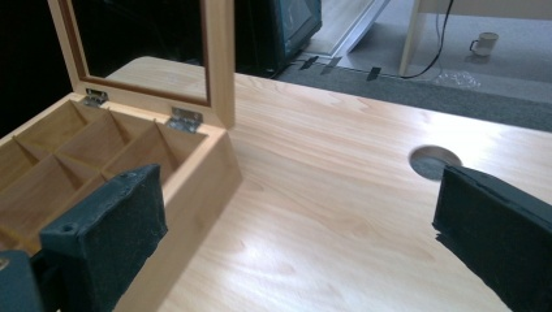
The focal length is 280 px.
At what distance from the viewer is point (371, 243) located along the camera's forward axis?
0.24 meters

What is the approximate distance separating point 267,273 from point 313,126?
0.19 m

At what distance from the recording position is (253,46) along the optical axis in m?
1.40

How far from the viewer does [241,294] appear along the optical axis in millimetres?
227

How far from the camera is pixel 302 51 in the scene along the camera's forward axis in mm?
1814

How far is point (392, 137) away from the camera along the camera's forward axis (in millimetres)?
322

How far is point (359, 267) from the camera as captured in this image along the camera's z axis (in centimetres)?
22.9

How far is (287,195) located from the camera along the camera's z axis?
0.939 ft

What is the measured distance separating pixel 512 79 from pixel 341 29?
104.3cm

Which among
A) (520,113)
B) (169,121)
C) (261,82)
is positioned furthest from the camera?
(520,113)

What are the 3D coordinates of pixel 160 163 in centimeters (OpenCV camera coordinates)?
(-12.1, 0.7, 30.0)

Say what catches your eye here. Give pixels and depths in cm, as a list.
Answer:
- box (98, 156): 30.2 cm

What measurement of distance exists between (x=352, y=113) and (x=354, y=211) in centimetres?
14.5

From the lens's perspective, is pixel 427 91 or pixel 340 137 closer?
pixel 340 137

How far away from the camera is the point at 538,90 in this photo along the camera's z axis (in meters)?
1.28

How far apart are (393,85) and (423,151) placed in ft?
4.20

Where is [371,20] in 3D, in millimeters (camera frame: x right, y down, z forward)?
(535, -756, 1552)
